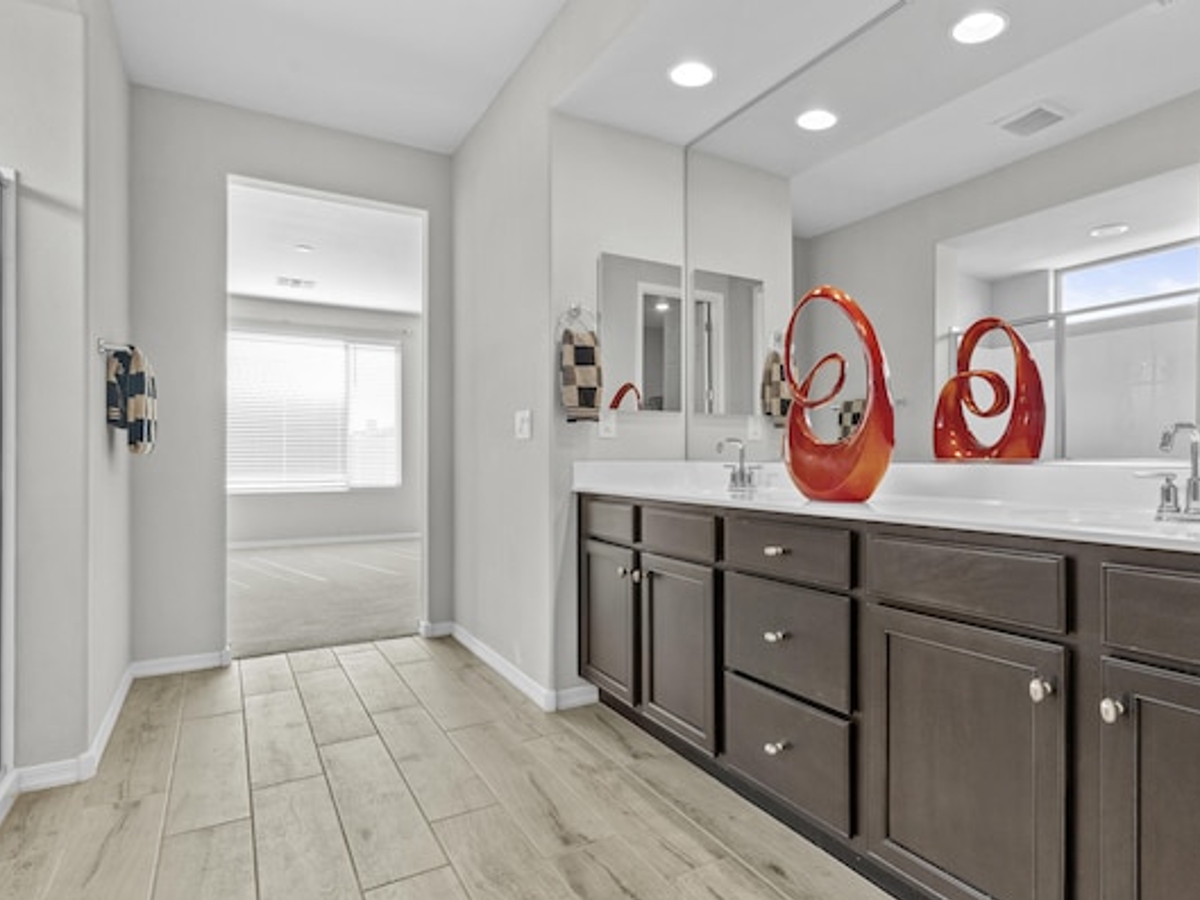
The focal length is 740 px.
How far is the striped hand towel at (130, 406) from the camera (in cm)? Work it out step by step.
Edges: (132, 345), (132, 452)
Actual size ≈ 37.5 cm
Apparent size = 452 - 345 = 107 px
Distance = focal length * actual size / apparent size = 740 * 37.5 / 107 = 259.3 cm
